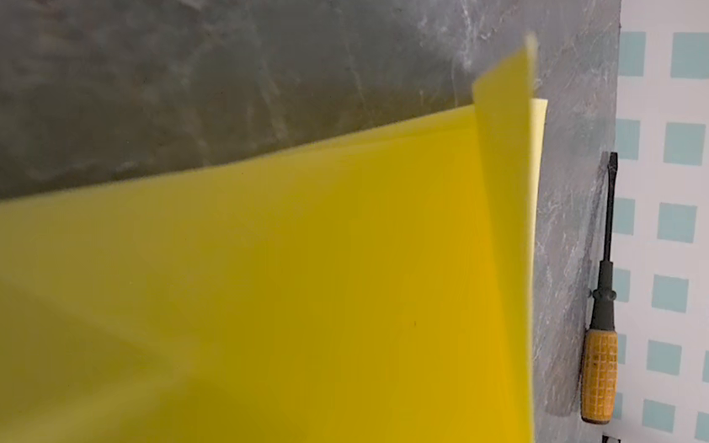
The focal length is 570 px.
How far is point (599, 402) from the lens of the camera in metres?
0.31

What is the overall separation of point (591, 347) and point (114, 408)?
0.29m

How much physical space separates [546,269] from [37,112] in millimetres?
210

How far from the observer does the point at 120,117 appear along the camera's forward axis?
0.285 ft

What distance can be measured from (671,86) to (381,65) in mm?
345

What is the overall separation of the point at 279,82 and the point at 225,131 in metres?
0.01

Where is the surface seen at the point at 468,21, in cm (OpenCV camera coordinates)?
(3.3, -5.3, 16.2)

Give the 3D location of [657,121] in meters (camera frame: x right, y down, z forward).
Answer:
(0.229, -0.075, 0.396)

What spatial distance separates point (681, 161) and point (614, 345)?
6.57 inches

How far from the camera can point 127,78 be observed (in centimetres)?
8.7

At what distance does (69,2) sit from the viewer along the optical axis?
0.08 meters

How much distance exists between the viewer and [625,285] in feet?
1.46

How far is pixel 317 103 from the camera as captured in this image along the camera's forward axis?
0.12m

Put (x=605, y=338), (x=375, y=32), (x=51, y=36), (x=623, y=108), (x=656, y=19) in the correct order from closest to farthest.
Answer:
(x=51, y=36), (x=375, y=32), (x=605, y=338), (x=656, y=19), (x=623, y=108)

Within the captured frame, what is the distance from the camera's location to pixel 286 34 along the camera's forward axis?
0.357 ft

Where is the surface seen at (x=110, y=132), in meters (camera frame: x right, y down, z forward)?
(-0.029, -0.010, 0.086)

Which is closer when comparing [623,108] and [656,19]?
[656,19]

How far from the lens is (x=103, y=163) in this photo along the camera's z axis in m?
0.09

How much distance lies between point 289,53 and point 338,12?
0.02 metres

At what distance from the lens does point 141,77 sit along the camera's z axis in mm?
89

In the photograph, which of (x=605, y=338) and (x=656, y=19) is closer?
(x=605, y=338)

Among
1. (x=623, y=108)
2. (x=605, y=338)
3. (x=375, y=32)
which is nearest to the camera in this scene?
(x=375, y=32)
